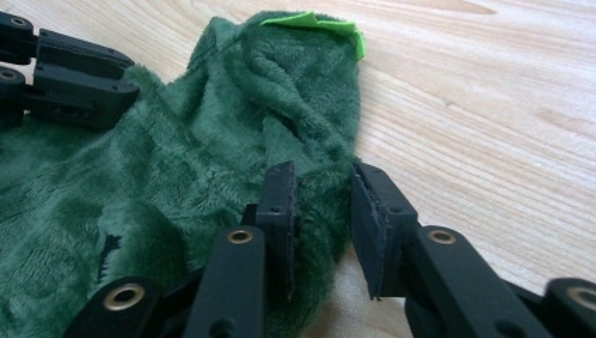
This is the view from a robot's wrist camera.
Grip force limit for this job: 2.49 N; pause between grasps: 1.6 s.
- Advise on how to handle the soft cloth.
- Pinch an edge or fold gently
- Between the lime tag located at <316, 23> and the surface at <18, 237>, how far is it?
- about 0.124 meters
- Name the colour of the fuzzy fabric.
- Dark green
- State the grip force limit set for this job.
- The grip force limit is 2.49 N.
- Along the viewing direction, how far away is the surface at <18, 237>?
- about 0.096 meters
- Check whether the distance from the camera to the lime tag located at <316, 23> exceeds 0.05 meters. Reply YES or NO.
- YES
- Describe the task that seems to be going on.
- Robot grippers seem to be grasping or arranging a piece of fabric on a table.
